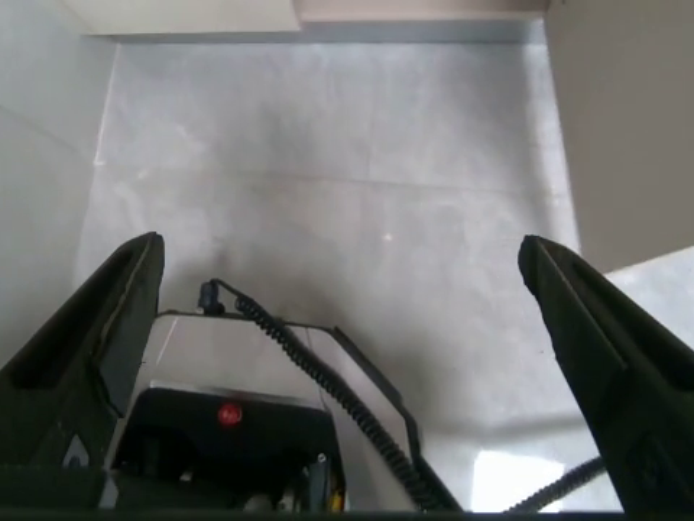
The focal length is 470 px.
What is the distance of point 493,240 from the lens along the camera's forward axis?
77.9 centimetres

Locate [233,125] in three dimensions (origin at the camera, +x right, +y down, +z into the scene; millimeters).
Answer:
(-213, -253, 875)

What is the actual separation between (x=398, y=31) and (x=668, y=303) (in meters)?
0.580

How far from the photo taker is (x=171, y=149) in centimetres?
88.5

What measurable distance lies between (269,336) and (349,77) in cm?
51.6

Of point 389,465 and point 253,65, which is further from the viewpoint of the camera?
point 253,65

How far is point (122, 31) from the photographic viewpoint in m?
0.782

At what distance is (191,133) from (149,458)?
1.915 feet

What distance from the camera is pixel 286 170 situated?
0.848 metres

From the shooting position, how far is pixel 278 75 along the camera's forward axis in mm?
874

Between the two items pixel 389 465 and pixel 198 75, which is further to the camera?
pixel 198 75

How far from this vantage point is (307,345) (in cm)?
55.6

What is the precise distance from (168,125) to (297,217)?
1.059 ft

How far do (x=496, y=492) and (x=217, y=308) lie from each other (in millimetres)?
493

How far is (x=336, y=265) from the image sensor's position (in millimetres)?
812

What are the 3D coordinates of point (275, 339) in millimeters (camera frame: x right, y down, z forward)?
(-86, 93, 559)

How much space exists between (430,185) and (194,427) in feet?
1.706

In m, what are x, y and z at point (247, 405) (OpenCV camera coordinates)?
(-0.118, 0.173, 0.558)

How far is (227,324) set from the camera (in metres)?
0.579

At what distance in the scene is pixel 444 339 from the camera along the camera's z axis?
76.8cm
